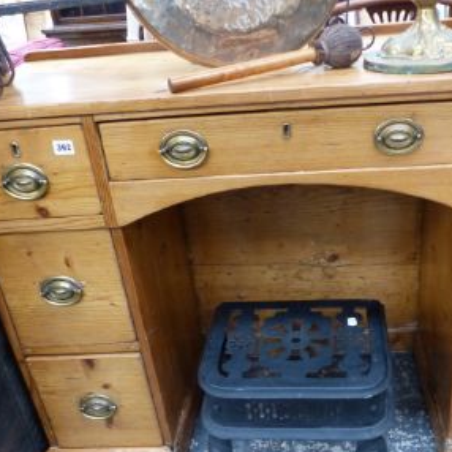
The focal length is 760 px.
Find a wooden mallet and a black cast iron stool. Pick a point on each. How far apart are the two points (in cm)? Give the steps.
Wooden mallet: pixel (318, 54), depth ≈ 129.7 cm
Black cast iron stool: pixel (299, 384), depth ≈ 136.3 cm
Gap in the image plane ≈ 57.4 cm
Depth gap = 136.3 - 129.7 = 6.6 cm
Distance = sqrt(gap in the image plane^2 + depth gap^2) = sqrt(57.4^2 + 6.6^2) = 57.8 cm
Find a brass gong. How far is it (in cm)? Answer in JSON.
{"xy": [231, 11], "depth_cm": 135.1}
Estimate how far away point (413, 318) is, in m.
1.931
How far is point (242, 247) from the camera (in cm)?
183.2
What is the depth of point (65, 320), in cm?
144.1
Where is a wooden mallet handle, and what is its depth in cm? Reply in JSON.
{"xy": [244, 70], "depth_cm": 124.1}
